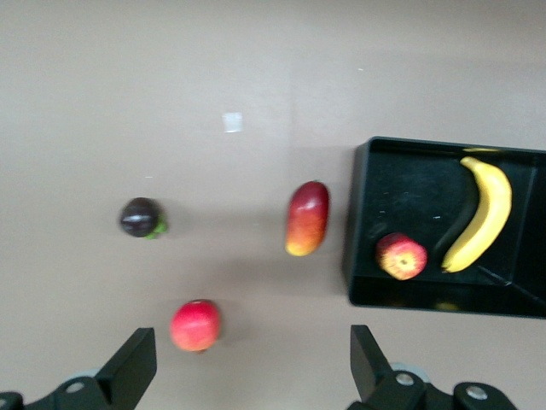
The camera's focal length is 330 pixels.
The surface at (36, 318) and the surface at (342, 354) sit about 54.6 centimeters from each other.
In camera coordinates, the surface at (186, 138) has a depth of 52.5 centimeters.
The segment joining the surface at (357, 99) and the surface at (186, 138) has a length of 27.8 centimeters.
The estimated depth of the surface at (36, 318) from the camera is 57.5 centimeters.
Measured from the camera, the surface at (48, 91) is 51.1 centimeters away.
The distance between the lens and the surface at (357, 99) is 51.9 centimeters.
